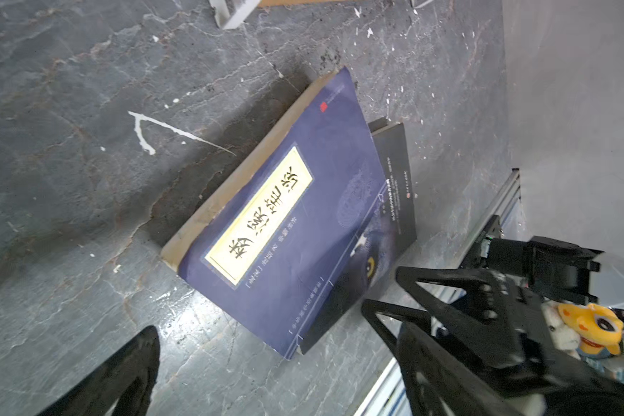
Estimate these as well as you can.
How does the arm need to move the fingertips, in the gripper frame, to reach the yellow title label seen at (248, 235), in inches? Reply in plain English.

To get to the yellow title label: 0.8 inches to the left, 0.1 inches up and 2.7 inches forward.

